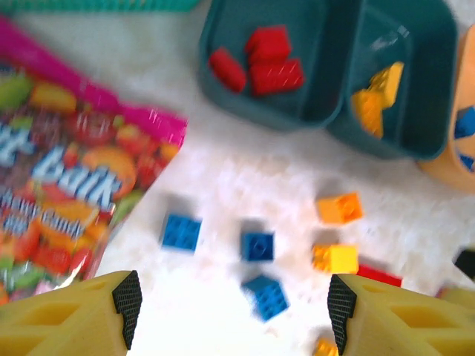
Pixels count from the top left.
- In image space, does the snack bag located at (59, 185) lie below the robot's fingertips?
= no
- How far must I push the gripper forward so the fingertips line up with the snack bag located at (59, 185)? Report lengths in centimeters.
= 13.7
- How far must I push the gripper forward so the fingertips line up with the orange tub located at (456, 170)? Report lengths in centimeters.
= 27.6
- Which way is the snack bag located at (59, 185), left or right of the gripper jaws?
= left
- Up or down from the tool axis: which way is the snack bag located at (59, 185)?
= down
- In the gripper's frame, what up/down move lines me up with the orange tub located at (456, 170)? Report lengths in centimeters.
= down by 8.2
